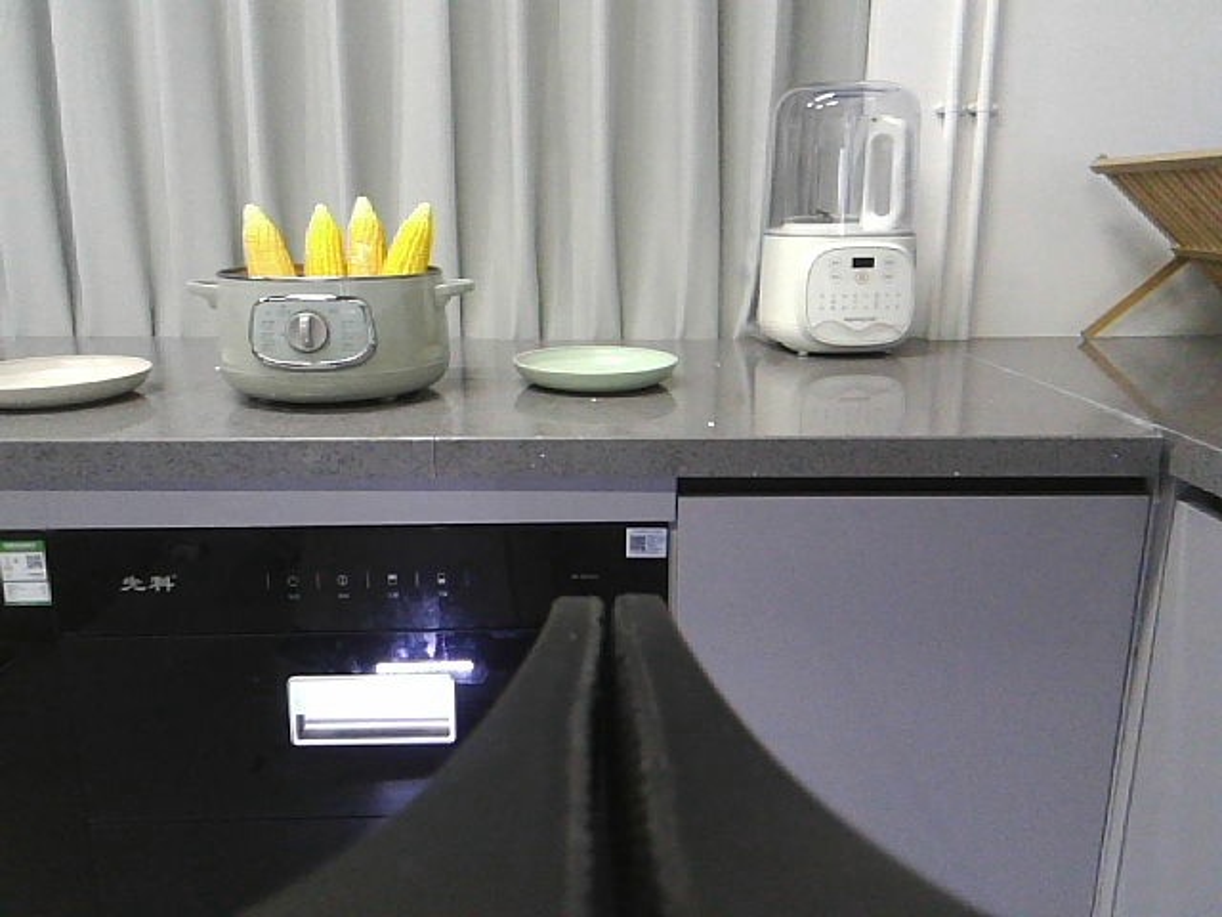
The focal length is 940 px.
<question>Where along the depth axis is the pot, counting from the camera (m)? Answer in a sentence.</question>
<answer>The pot has a depth from the camera of 0.931 m.</answer>
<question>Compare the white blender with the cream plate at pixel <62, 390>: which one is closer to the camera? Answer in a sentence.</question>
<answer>Between the cream plate at pixel <62, 390> and the white blender, the nearer to the camera turns out to be the cream plate.</answer>
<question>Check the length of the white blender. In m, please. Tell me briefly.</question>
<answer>At its longest, the white blender measures roughly 0.358 m.</answer>
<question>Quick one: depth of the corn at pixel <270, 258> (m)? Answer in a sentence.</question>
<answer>The camera is separated from the corn at pixel <270, 258> by 1.054 m.</answer>
